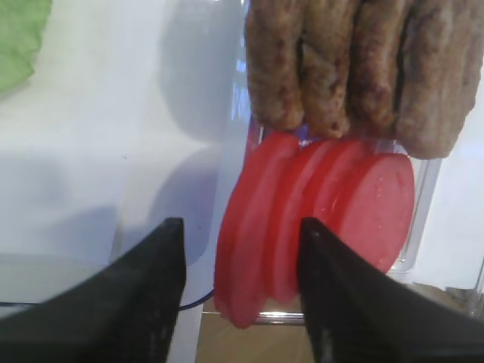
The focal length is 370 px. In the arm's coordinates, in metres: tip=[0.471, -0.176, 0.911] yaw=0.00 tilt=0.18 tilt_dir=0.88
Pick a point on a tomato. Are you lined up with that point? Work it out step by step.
Tomato: at (281, 238)
Spot straight below the gripper: (240, 236)
Gap right in the picture ≈ 0.019 m
Gap up in the picture ≈ -0.008 m
Picture right, in the arm's axes = (cos(yaw), sin(yaw)) = (cos(0.00), sin(0.00)) = (1.000, 0.000)
Picture up, in the arm's axes = (-sin(yaw), cos(yaw)) = (0.000, 1.000)
Move = gap right × picture right + gap up × picture up = 0.019 × (1.000, 0.000) + (-0.008) × (0.000, 1.000) = (0.019, -0.008) m
Goal = tip + move = (0.471, -0.176) + (0.019, -0.008) = (0.490, -0.184) m
Distance to move = √(0.019² + (-0.008)²) = 0.021 m
Lined up (within 0.02 m)? 0.021 ≥ 0.02, so no
